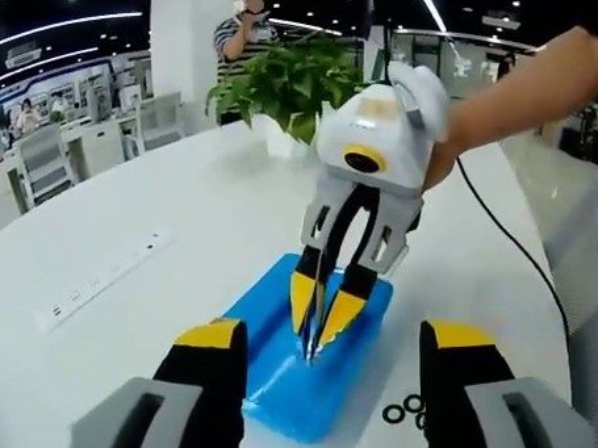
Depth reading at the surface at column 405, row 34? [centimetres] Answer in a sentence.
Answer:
It's 469.4cm away.
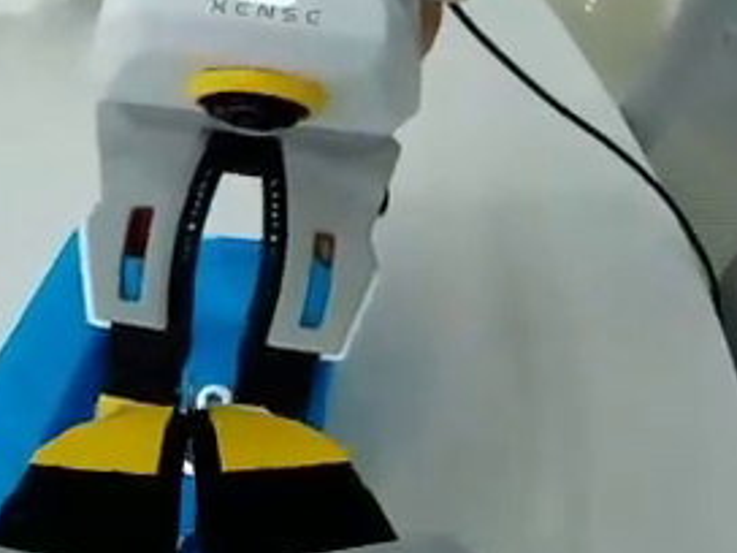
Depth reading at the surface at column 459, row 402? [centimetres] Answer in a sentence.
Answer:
It's 25.5cm away.
